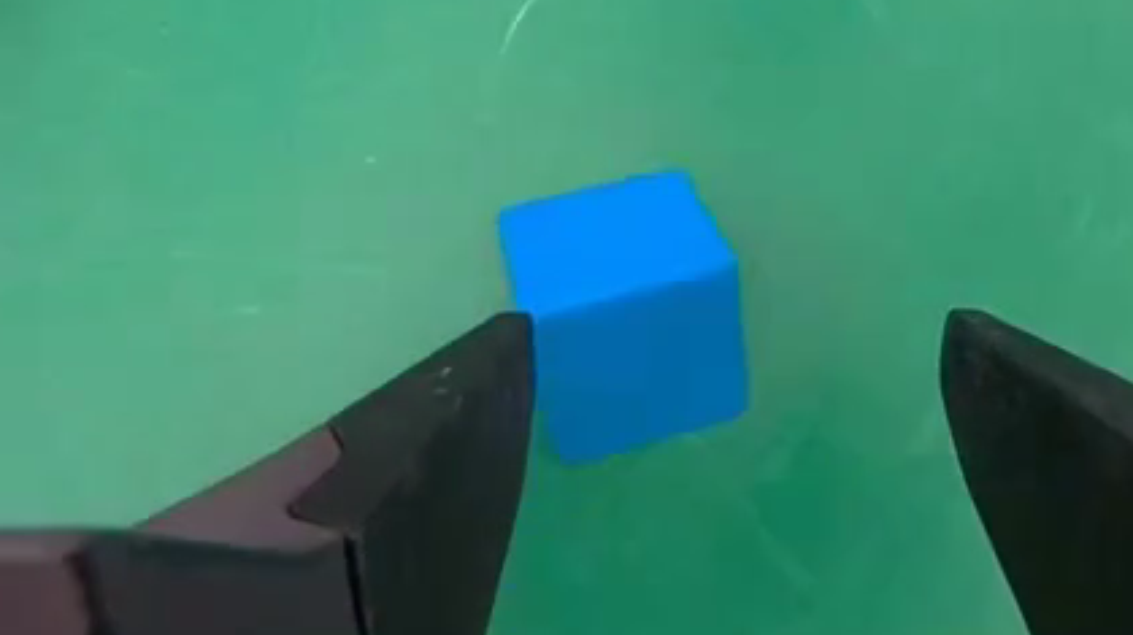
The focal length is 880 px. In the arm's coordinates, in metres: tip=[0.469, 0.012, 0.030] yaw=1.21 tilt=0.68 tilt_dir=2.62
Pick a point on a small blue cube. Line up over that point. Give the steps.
Small blue cube: pixel (625, 314)
Going straight down, the gripper lands at: (715, 380)
Error right in the image ≈ -0.013 m
Error up in the image ≈ 0.007 m
Image right, in the arm's axes = (cos(yaw), sin(yaw)) = (cos(1.21), sin(1.21)) = (0.353, 0.936)
Image up, in the arm's axes = (-sin(yaw), cos(yaw)) = (-0.936, 0.353)
Move = error right * image right + error up * image up = -0.013 * (0.353, 0.936) + 0.007 * (-0.936, 0.353) = (-0.011, -0.010) m
Target = tip + move = (0.469, 0.012) + (-0.011, -0.010) = (0.458, 0.002) m
Distance to move = sqrt((-0.011)^2 + (-0.010)^2) = 0.015 m
Lined up before moving (within 0.02 m)? 0.015 < 0.02, so yes
